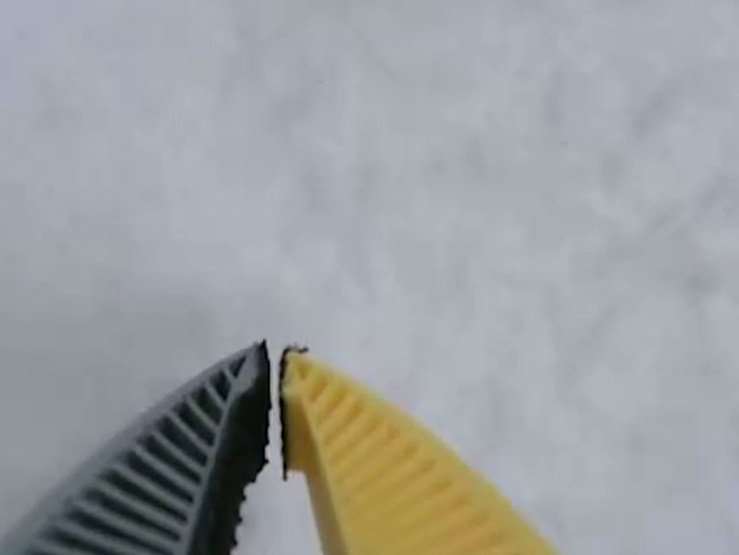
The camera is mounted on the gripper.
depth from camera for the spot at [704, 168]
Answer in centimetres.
15.9 cm.
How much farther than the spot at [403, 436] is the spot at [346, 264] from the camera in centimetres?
The spot at [346, 264] is farther by 3.7 cm.
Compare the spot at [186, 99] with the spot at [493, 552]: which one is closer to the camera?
The nearer one is the spot at [493, 552].
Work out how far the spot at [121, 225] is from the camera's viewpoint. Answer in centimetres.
I'd say 14.6 cm.
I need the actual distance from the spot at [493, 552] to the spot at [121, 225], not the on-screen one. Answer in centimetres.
Straight line: 9.3 cm.
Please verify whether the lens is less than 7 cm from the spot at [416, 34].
nope
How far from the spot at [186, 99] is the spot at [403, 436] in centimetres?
That's roughly 8.3 cm.
